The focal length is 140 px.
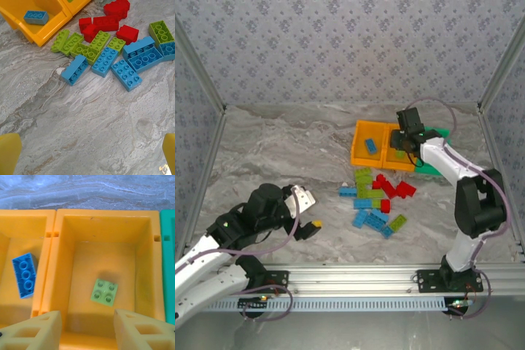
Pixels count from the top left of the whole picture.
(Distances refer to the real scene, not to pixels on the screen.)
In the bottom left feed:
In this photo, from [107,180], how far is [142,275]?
199 millimetres

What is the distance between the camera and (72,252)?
222 millimetres

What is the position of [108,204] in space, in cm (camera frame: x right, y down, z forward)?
(3.8, -10.5, 25.8)

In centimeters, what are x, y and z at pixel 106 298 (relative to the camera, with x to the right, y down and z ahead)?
(2.6, 4.9, 19.5)

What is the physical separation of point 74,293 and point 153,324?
15.9 centimetres

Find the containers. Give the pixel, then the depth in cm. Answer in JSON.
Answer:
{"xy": [53, 248], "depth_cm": 16.1}

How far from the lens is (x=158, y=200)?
24.9 centimetres

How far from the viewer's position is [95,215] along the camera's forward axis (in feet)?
0.546

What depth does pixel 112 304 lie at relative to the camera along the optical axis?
193 mm

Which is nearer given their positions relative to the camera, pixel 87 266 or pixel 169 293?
pixel 169 293

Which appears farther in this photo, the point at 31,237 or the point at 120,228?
the point at 31,237

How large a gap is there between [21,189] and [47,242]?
0.195 meters

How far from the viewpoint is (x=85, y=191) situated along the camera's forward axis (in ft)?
0.886

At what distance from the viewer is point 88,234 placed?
0.686ft

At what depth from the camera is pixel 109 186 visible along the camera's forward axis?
10.50 inches

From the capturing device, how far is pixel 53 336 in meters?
0.074

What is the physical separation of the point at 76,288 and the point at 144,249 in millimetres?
114

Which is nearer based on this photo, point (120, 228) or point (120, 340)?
point (120, 340)
